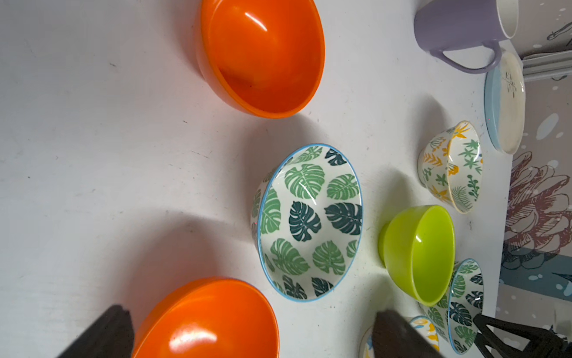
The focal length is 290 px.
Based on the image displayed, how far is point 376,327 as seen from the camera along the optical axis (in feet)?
0.348

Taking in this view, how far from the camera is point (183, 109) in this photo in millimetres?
224

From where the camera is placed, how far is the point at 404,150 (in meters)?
0.440

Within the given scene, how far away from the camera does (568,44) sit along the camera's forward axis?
77.6cm

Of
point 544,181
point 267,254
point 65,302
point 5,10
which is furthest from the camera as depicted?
point 544,181

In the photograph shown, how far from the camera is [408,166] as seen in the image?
44.9 cm

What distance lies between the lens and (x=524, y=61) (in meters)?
0.811

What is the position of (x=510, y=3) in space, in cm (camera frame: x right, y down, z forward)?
(28.9, -21.6, 39.9)

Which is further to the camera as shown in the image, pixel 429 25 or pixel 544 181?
pixel 544 181

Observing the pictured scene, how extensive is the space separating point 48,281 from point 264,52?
22.4 centimetres

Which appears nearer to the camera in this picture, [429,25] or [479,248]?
[429,25]

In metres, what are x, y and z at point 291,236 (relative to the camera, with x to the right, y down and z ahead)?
(0.003, 0.050, 0.289)

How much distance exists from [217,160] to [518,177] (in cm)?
83.1

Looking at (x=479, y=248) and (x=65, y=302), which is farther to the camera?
(x=479, y=248)

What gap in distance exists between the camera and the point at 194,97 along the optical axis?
22.9 cm

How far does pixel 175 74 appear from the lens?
0.218 meters

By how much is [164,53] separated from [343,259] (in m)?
0.224

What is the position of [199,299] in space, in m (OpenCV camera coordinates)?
(-0.065, 0.082, 0.217)

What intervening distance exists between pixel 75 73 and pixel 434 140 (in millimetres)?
440

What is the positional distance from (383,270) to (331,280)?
172 millimetres

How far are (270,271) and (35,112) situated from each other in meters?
0.189

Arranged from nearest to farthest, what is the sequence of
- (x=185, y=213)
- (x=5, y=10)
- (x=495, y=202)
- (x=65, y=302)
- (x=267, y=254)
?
1. (x=5, y=10)
2. (x=65, y=302)
3. (x=185, y=213)
4. (x=267, y=254)
5. (x=495, y=202)

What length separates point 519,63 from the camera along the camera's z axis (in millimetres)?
776
